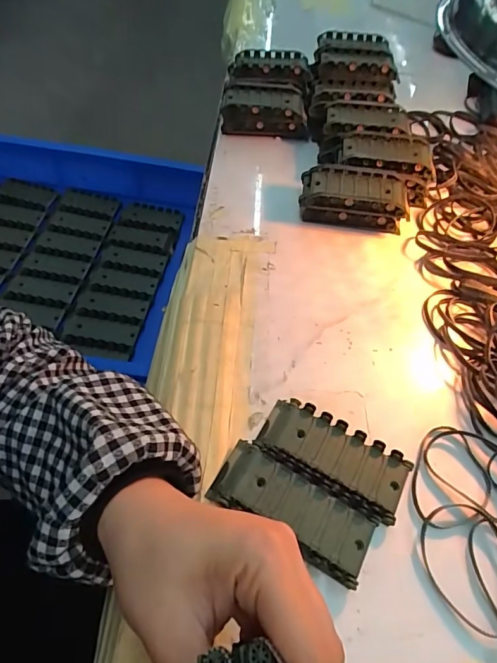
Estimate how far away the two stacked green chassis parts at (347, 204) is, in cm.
41.8
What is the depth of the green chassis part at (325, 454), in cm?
28.0
